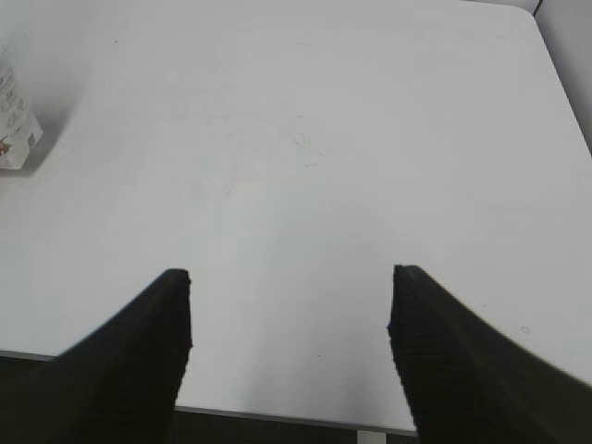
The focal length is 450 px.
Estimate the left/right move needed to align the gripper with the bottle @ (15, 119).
For the bottle @ (15, 119): 9.0 in to the left.
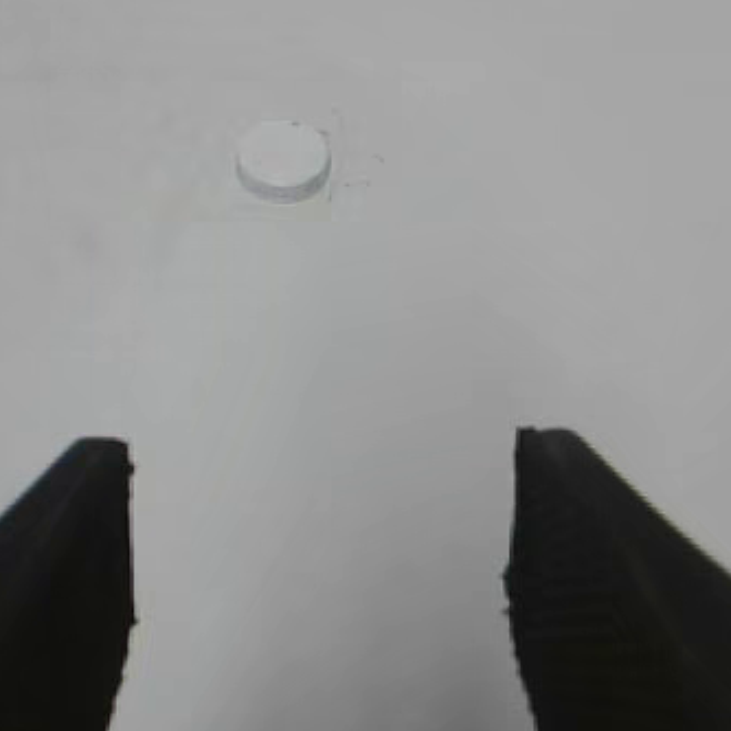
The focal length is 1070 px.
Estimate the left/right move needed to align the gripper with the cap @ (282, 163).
For the cap @ (282, 163): 0.5 in to the left.
